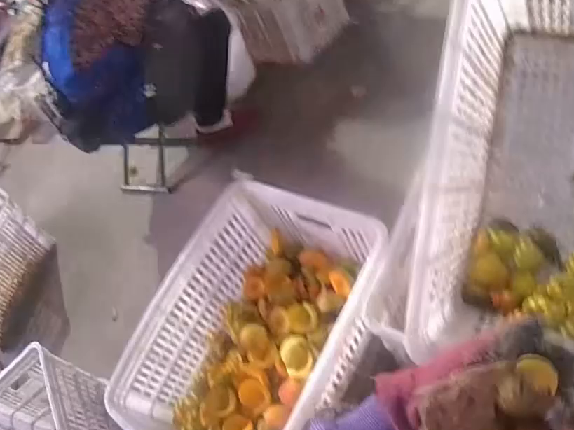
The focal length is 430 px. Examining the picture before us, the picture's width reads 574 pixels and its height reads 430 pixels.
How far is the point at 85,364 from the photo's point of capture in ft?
3.634

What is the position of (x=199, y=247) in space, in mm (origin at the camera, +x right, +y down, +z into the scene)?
(-170, 61, 814)

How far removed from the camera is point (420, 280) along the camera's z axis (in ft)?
1.520

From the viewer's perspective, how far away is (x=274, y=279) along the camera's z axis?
87.8cm

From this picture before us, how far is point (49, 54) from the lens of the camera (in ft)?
3.342

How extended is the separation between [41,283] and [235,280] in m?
0.997

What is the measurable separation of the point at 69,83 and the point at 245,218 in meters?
0.659

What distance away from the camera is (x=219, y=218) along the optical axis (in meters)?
0.834

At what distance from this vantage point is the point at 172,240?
1203 mm

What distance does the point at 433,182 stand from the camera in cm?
45.1

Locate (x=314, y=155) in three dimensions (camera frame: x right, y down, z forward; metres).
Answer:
(0.078, -0.170, 1.244)

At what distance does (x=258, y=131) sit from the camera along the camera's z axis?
140.5 cm

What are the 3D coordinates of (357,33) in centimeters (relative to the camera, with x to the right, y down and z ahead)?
(23.5, -68.3, 150.9)

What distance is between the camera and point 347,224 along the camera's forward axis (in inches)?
28.68
